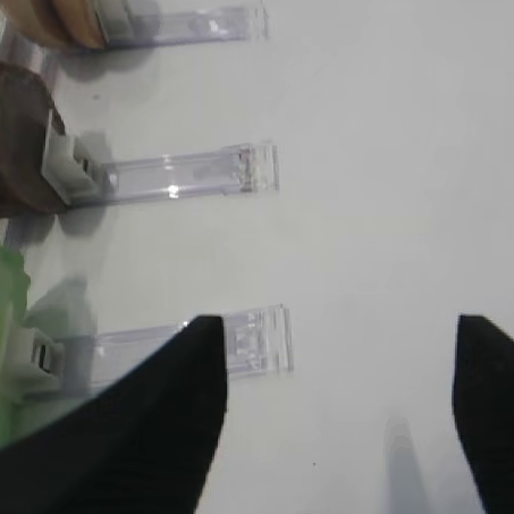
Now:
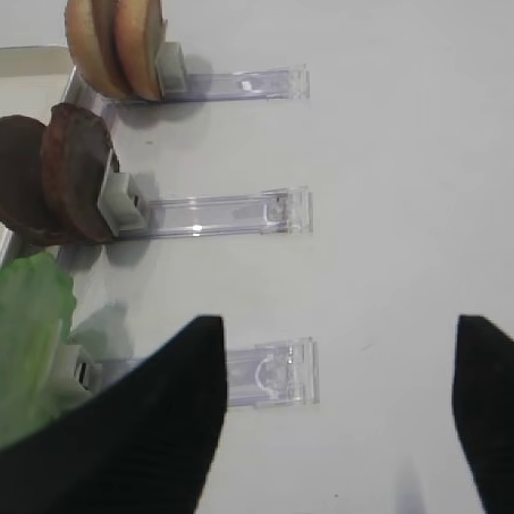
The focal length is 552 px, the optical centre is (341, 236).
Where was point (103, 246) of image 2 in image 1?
[56, 216]
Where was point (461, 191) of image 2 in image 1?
[434, 137]
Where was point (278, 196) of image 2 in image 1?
[240, 153]
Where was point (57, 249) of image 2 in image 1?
[5, 222]
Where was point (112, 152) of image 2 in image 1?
[54, 112]
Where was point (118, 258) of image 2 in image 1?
[73, 227]
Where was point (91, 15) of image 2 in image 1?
out of view
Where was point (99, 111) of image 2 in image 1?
[38, 64]
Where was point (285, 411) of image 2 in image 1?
[258, 381]
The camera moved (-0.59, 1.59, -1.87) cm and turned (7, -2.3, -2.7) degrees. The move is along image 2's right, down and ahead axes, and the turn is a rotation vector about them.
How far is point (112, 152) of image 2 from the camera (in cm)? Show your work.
Same point in image 1: (54, 112)
Lens distortion: small
Corrected for the turn = (54, 112) rotated by (-7, 2.3, 2.7) degrees = (91, 171)
Disparity in x = 91 − 112 = -21 px
Pixels from centre = 91 − 341 = -250 px
Depth = (focal length × move right − pixels from centre × move ahead) ÷ disparity = (552 × (-0.59) − (-250) × (-1.87)) ÷ (-21) = (-325.68 − 467.5) ÷ (-21) = -793.18 ÷ (-21) = 37.8 cm
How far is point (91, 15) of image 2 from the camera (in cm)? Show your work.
Same point in image 1: out of view, so can't triangulate
Depth ≈ 39.3 cm
